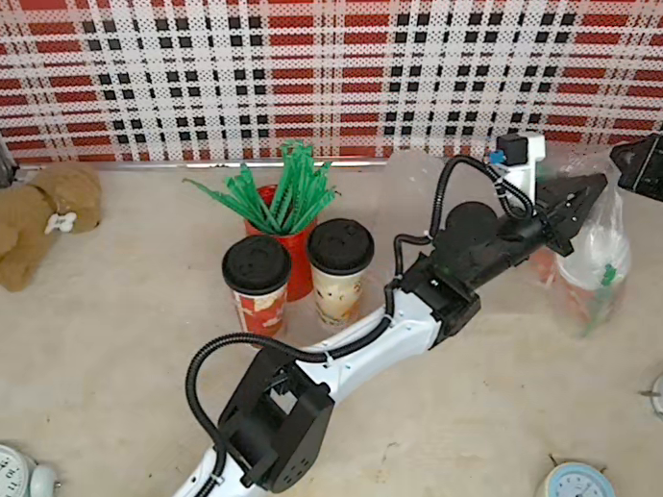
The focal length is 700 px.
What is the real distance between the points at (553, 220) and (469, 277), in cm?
11.3
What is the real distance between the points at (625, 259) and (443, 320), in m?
0.255
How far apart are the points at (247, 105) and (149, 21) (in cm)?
21.7
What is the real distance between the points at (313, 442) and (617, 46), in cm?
80.6
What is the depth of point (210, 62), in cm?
112.2
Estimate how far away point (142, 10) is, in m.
1.038
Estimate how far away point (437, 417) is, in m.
0.933
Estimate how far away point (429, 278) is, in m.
0.819
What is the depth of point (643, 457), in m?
0.905
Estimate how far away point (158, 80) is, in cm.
114.7
